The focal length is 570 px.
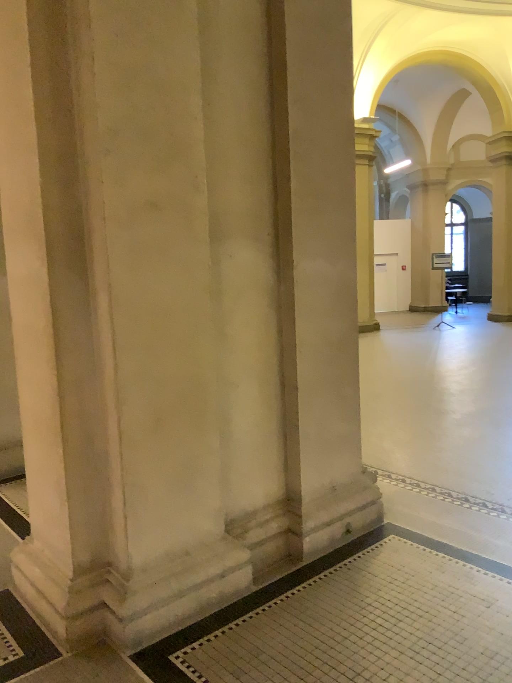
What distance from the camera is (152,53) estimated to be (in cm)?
241

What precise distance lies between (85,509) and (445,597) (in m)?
1.74

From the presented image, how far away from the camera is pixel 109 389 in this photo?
96.3 inches

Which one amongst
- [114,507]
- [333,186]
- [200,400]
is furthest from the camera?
[333,186]

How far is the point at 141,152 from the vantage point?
2.41m

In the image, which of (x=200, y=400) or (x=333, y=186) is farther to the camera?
(x=333, y=186)

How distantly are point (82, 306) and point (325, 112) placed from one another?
66.1 inches

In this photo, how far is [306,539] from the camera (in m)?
3.12

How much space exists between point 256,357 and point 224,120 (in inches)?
48.1

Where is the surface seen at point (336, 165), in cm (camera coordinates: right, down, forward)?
(45, -93, 314)

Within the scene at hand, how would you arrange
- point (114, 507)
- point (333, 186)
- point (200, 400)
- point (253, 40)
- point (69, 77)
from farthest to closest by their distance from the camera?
point (333, 186) → point (253, 40) → point (200, 400) → point (114, 507) → point (69, 77)

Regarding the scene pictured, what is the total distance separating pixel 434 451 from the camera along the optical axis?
15.5 ft

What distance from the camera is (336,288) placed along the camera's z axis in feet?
10.7

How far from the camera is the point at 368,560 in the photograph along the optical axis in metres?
3.08

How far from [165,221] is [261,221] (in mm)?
682

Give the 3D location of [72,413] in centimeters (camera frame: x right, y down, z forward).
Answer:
(-80, 35, 247)

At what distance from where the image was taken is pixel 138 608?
244 centimetres

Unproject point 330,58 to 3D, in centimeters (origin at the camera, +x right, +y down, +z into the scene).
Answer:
(41, -148, 306)

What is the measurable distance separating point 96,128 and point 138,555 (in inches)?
71.7

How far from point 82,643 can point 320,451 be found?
1.54 metres

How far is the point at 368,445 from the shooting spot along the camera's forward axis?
492 centimetres

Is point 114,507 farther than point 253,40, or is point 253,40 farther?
point 253,40
